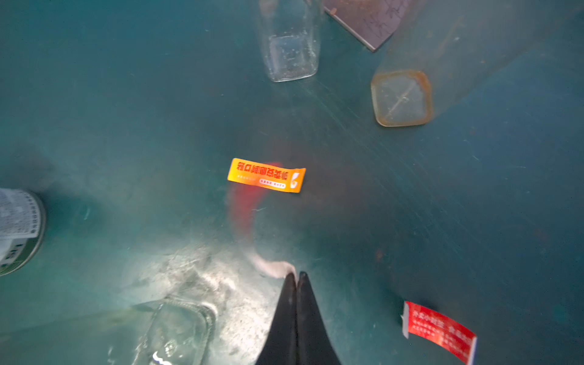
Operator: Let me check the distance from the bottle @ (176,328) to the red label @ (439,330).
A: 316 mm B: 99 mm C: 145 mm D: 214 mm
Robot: D
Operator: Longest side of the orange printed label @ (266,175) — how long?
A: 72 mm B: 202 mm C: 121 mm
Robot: A
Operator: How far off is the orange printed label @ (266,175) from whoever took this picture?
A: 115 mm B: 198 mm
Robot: B
